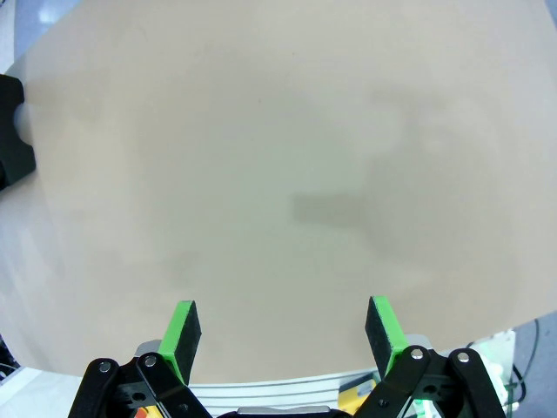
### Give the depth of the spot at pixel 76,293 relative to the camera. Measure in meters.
0.43 m, roughly.

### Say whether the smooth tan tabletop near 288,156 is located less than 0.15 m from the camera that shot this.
No.

